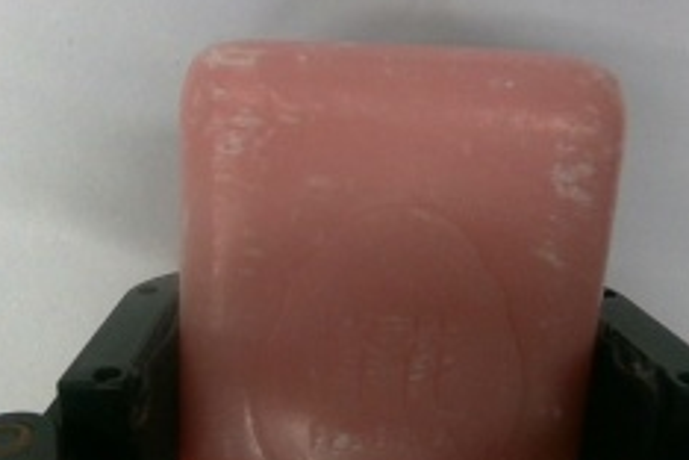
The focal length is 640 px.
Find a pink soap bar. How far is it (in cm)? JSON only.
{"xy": [393, 337], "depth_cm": 7.3}
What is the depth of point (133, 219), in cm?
12.1
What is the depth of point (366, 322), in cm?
7.3
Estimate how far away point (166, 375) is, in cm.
7.7
